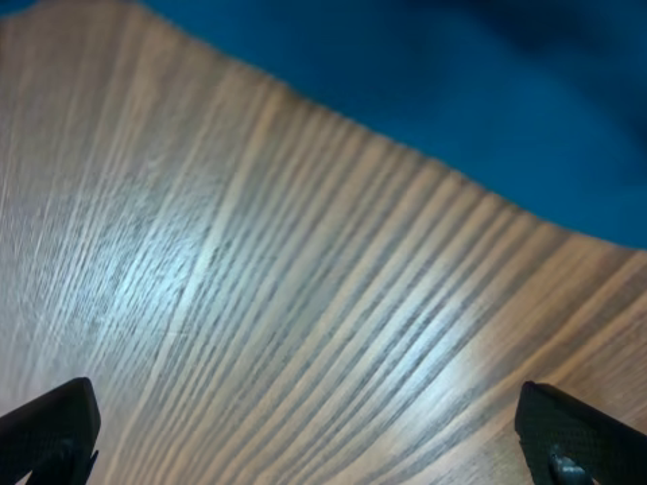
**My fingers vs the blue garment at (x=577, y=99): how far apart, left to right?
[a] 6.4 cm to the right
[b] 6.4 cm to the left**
[a]

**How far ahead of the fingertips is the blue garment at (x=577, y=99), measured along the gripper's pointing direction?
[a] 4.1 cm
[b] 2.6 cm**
[a]

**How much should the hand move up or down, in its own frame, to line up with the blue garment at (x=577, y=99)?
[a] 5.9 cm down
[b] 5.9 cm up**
[b]

